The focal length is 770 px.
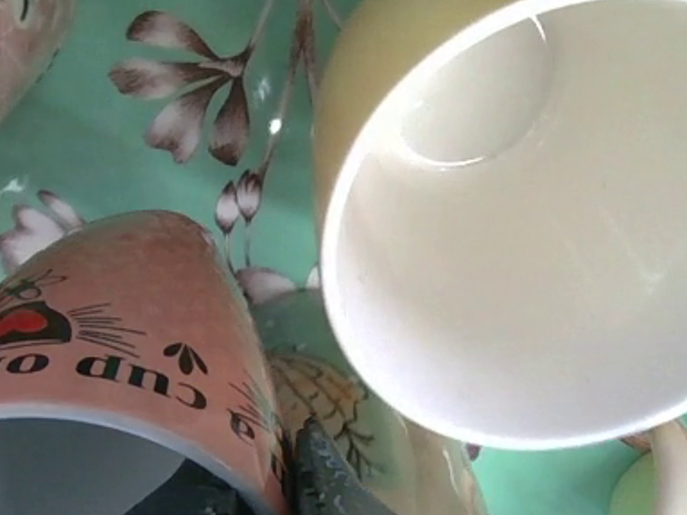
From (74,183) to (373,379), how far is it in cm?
12.8

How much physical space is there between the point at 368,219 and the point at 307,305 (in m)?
0.060

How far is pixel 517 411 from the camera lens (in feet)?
0.471

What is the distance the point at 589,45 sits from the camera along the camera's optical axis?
17.8cm

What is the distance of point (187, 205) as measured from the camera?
0.225 meters

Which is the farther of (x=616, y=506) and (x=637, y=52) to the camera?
(x=616, y=506)

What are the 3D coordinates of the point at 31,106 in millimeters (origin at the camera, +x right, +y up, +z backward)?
(-85, 41, -207)

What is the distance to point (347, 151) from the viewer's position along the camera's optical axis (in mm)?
112

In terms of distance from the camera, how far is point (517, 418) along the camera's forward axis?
142 millimetres

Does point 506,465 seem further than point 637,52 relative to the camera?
Yes

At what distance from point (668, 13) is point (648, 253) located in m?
0.050

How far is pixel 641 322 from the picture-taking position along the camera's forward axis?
5.96 inches

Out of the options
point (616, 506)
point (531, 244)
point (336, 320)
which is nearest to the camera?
point (336, 320)

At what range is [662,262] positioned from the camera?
0.503 ft

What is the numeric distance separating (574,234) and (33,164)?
14.6cm

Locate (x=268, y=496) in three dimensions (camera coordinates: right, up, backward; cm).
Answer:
(-1.0, -3.2, -10.0)

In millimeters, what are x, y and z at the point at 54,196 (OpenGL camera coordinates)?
(-84, 18, -220)

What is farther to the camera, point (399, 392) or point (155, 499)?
point (399, 392)

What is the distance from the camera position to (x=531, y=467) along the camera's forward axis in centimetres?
29.0

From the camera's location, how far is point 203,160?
21.9 centimetres

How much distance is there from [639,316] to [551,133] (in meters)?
0.063

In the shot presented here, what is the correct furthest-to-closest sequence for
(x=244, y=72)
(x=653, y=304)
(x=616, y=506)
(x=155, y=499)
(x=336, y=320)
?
(x=616, y=506) → (x=244, y=72) → (x=653, y=304) → (x=336, y=320) → (x=155, y=499)

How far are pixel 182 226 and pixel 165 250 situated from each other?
0.022 meters
